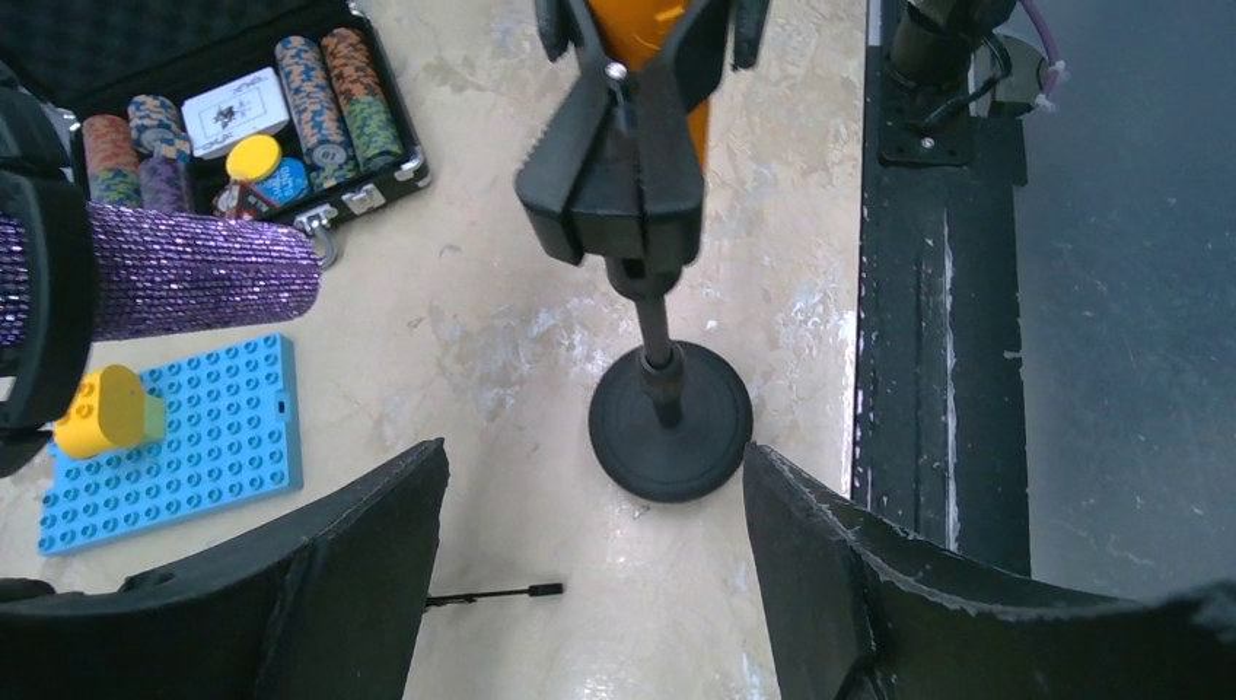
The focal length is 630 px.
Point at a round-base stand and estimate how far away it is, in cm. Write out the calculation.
Location: (671, 465)
Opposite edges: (591, 435), (751, 412)
Size in the image = √((751 − 591)² + (435 − 412)²) = 162 px
True size ≈ 11.5 cm
Depth = focal length × true size / size in the image = 630 × 11.5 / 162 = 44.7 cm
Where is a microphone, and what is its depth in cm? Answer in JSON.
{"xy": [198, 273], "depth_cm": 18.4}
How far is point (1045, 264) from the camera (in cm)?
46.3
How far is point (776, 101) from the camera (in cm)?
55.2
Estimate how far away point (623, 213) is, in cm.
12.8
